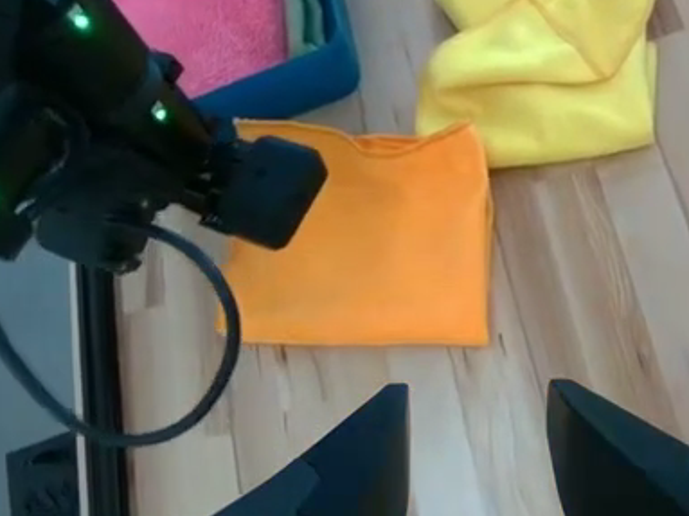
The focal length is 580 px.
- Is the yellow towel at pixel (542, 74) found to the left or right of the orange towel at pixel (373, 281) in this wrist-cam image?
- right
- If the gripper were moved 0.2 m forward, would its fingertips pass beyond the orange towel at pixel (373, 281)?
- no
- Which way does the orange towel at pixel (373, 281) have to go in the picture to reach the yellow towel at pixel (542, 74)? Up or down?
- up
